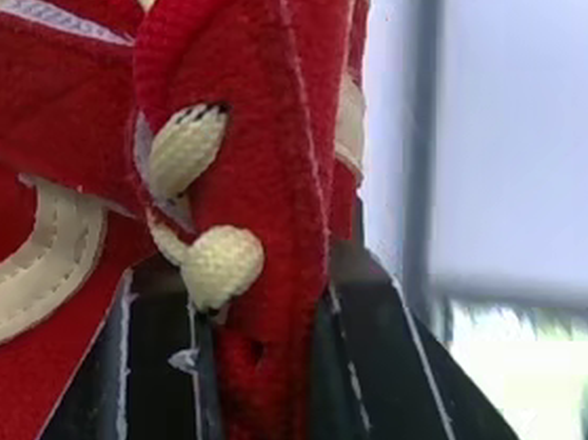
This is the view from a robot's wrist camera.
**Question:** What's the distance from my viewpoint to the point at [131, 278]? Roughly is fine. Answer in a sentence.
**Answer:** The camera sees the point at [131, 278] at a depth of 0.08 m.

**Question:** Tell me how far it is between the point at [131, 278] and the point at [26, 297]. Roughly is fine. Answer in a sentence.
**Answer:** Going straight from the point at [131, 278] to the point at [26, 297] covers 0.04 m.

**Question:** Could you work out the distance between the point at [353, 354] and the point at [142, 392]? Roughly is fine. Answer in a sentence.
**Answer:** The point at [353, 354] and the point at [142, 392] sit about 0.02 m from each other.

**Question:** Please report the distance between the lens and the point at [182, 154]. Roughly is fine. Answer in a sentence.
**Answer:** The picture puts the point at [182, 154] at a depth of 0.07 m.

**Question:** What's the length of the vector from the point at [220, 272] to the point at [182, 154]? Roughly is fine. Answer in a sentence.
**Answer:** The point at [220, 272] and the point at [182, 154] are 0.01 m apart.

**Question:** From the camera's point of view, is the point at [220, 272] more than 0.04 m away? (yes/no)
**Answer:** yes

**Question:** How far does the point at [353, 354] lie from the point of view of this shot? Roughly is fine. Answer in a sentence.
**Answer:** The distance between the lens and the point at [353, 354] is 0.07 m.

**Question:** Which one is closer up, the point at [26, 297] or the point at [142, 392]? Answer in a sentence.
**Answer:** Comparing the point at [26, 297] and the point at [142, 392], the smaller distance from the camera belongs to the point at [142, 392].

